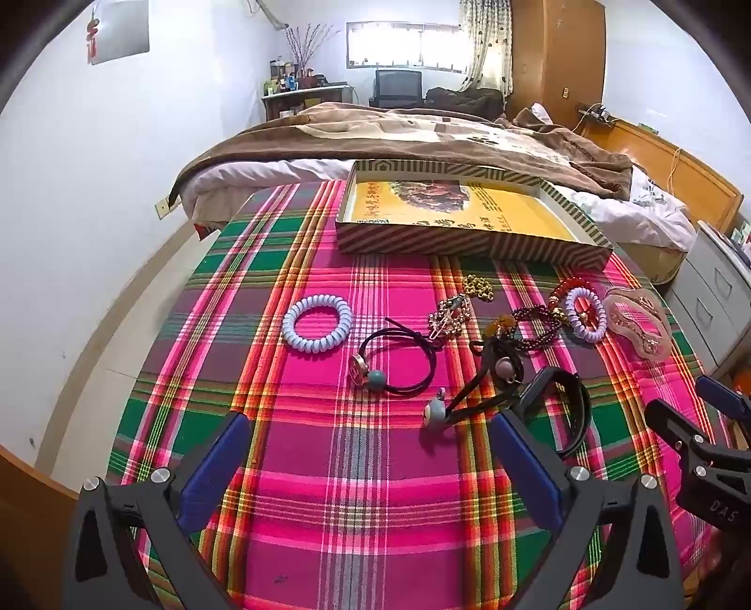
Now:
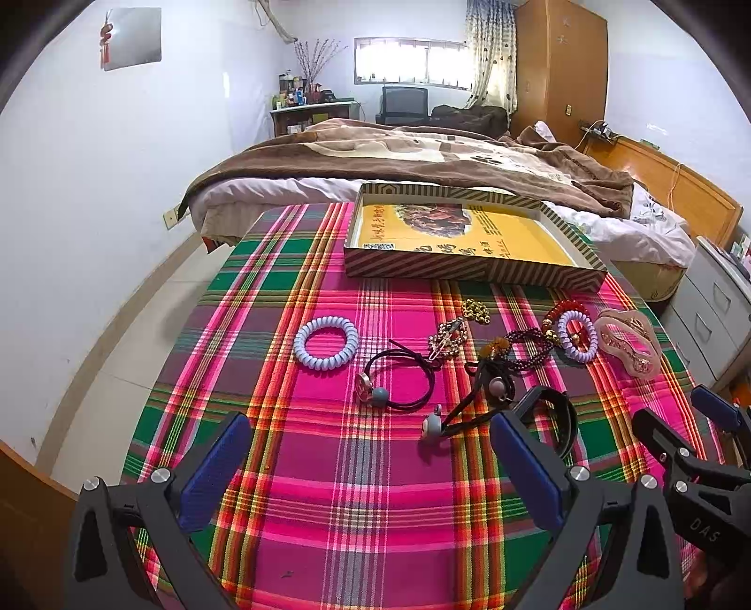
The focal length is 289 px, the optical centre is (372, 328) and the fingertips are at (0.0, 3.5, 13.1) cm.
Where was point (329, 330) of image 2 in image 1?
[320, 309]
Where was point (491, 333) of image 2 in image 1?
[495, 311]
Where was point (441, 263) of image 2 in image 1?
[440, 238]
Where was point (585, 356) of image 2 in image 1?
[594, 335]
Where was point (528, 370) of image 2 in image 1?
[537, 350]
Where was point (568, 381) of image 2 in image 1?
[578, 362]
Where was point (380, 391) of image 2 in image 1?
[376, 374]
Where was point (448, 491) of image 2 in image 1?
[453, 484]
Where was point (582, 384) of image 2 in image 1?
[592, 365]
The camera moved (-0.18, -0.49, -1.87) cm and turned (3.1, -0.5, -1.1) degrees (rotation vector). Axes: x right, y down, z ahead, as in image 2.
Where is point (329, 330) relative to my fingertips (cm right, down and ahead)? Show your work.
In image 1: (320, 309)
Lens distortion: small
Without the rotation = (320, 309) rotated by (-3.1, 0.5, 1.1) degrees = (323, 324)
Parallax in x = 323 - 329 = -6 px, too small to triangulate
Estimated depth ≈ 24.8 cm
Right of the camera = (x - centre x) × depth / focal length = (329 - 372) × 24.8 / 289 = -3.7 cm
Down from the camera = (y - centre y) × depth / focal length = (330 - 328) × 24.8 / 289 = 0.2 cm
From the fingertips = (right, down, depth) - fingertips = (-3.7, 0.2, 24.8) - (0.0, 3.5, 13.1) = (-3.7, -3.3, 11.7) cm
Between the fingers? no
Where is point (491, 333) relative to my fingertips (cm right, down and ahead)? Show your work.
In image 1: (495, 311)
Lens distortion: small
Without the rotation = (495, 311) rotated by (-3.1, 0.5, 1.1) degrees = (498, 329)
Parallax in x = 498 - 491 = 7 px, too small to triangulate
Estimated depth ≈ 24.4 cm
Right of the camera ≈ 10.7 cm
Down from the camera ≈ 0.5 cm
From the fingertips = (right, down, depth) - fingertips = (10.7, 0.5, 24.4) - (0.0, 3.5, 13.1) = (10.7, -3.0, 11.3) cm
Between the fingers? no
